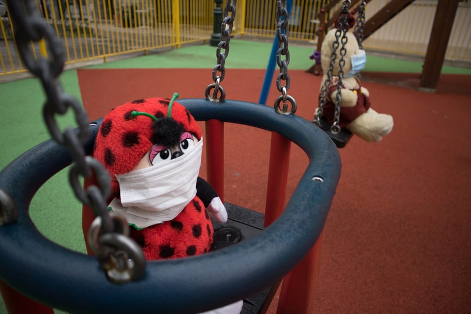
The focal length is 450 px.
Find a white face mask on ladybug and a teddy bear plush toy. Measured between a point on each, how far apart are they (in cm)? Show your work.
White face mask on ladybug: pixel (159, 190), depth ≈ 79.0 cm
Teddy bear plush toy: pixel (351, 91), depth ≈ 156.7 cm
Offset across the image ≈ 60.9 cm
Depth offset = 156.7 - 79.0 = 77.7 cm
Total distance = √(offset across the image² + depth offset²) = √(60.9² + 77.7²) = 98.7 cm
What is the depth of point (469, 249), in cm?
152.7
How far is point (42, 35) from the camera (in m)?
0.458
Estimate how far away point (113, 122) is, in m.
0.838
